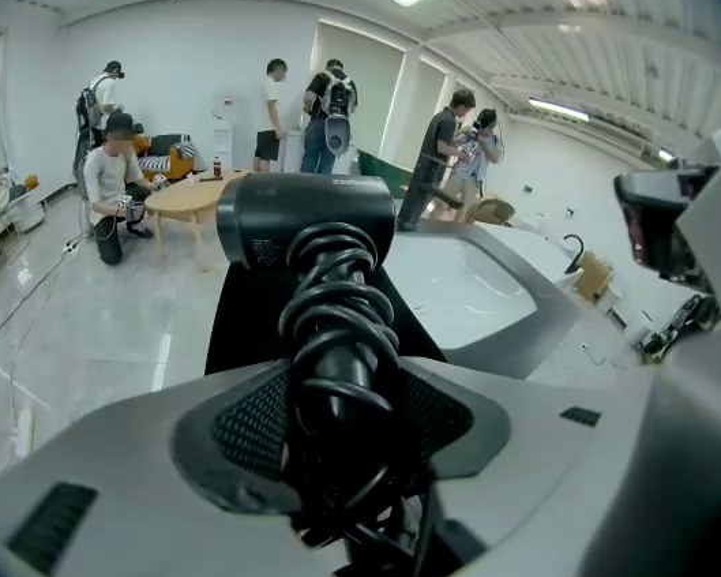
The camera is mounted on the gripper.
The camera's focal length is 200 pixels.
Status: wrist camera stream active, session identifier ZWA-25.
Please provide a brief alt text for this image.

Coiled black cable before people in a white room

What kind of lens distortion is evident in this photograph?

Wide-angle, fisheye-style curvature

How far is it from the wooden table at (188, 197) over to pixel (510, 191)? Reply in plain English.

They're about 630 cm apart.

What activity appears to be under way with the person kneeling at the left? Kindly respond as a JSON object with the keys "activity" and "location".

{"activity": "holding handheld devices", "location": "beside a round wooden table"}

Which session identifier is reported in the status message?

The reported session identifier is ZWA-25.

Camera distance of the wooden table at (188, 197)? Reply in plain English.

Around 96 cm.

